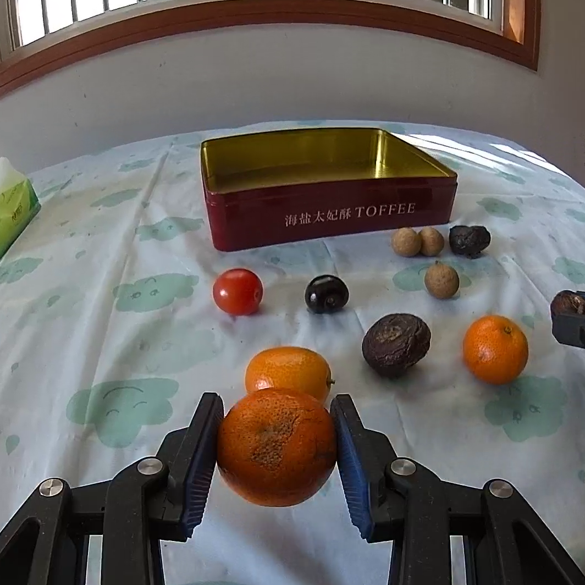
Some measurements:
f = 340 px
> Judging by the image, how wide do you think the red tomato is in mm? Leave out the unit.
31
> Give the 3D distance separating the red tin box at (277, 186) and the red tomato at (238, 290). Answer in mm. Leave out the unit.
94
> Which of the red tomato and the red tin box is at the greater distance from the camera?
red tin box
